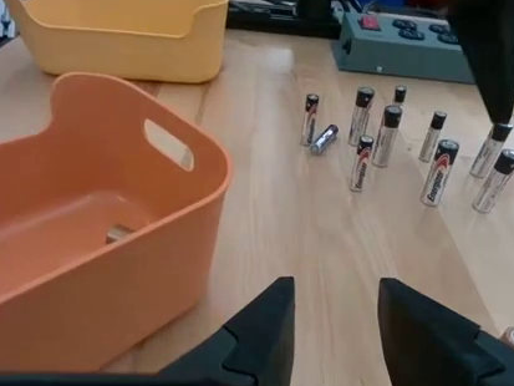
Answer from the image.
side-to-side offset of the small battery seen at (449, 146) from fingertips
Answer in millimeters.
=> Right 91 millimeters
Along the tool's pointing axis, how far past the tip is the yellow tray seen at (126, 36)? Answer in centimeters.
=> 31 centimeters
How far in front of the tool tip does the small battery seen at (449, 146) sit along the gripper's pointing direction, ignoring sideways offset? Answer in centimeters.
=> 18 centimeters
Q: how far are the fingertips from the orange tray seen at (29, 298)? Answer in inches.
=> 4 inches
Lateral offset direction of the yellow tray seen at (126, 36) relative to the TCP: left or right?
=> Left
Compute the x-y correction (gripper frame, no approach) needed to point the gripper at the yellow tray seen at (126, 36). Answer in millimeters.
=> Left 171 millimeters, up 85 millimeters
